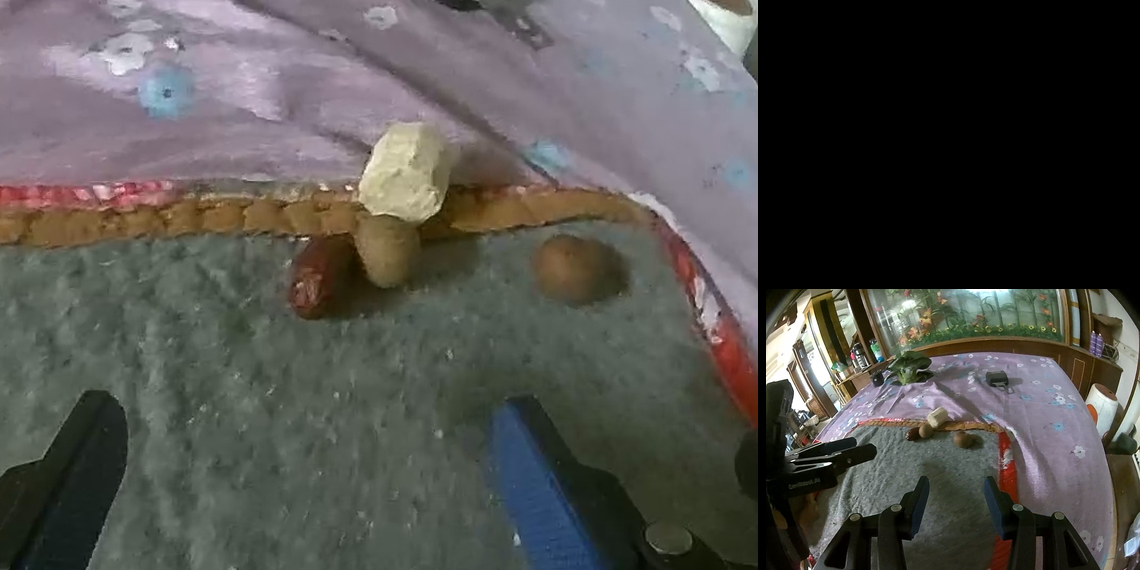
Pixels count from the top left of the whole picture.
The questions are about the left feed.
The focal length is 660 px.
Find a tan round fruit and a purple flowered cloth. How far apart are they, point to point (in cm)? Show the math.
Tan round fruit: pixel (386, 250), depth ≈ 20.1 cm
Purple flowered cloth: pixel (101, 27), depth ≈ 28.2 cm
Offset in the image plane ≈ 15.7 cm
Depth offset = 28.2 - 20.1 = 8.1 cm
Total distance = √(offset in the image plane² + depth offset²) = √(15.7² + 8.1²) = 17.7 cm
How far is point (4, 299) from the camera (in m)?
0.188
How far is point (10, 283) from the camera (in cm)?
19.1
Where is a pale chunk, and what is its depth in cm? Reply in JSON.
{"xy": [406, 175], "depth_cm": 21.0}
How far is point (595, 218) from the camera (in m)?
0.236
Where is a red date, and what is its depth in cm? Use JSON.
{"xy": [320, 276], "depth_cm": 19.4}
